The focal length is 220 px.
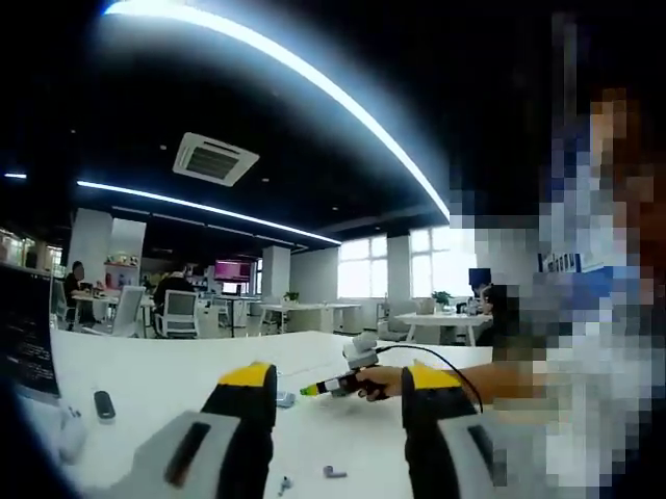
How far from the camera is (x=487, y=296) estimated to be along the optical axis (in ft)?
6.763

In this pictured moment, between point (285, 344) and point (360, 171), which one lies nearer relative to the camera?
point (285, 344)

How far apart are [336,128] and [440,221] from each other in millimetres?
3570

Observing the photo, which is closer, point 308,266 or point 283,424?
point 283,424

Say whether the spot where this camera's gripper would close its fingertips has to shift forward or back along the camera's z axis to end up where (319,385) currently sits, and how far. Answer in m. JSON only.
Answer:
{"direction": "forward", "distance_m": 0.279}

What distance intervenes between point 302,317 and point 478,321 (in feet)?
11.687

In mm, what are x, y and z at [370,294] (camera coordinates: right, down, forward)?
(840, 782, 5527)

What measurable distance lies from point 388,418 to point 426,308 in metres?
2.586

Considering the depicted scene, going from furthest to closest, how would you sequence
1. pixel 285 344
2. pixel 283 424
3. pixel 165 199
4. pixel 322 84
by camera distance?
pixel 165 199
pixel 322 84
pixel 285 344
pixel 283 424

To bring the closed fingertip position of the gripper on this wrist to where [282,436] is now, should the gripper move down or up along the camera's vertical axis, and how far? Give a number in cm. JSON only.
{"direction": "down", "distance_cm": 26.3}

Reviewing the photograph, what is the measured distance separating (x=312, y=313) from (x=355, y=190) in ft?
8.438

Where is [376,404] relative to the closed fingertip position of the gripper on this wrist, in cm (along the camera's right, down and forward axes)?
(9.3, 28.3, 31.3)

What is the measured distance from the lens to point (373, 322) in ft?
17.063

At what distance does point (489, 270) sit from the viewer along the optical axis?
11.893ft

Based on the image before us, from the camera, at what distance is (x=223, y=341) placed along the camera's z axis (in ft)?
3.191

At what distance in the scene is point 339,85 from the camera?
51.27 inches

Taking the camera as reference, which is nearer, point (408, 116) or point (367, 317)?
point (408, 116)

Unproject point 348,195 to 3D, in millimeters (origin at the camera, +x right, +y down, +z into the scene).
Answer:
(173, -1171, 3646)

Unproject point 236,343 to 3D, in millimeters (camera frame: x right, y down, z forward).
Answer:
(-514, 404, 979)

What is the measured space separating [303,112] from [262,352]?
2.058 m

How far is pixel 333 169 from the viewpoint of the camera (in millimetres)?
2858

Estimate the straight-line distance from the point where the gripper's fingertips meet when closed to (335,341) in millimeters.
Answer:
1130

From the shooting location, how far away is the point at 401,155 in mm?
2210

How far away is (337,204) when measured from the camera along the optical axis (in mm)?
3975

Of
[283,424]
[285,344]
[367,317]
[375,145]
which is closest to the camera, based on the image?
[283,424]

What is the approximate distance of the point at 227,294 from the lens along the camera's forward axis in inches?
124.14

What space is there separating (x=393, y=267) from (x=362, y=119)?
4.052m
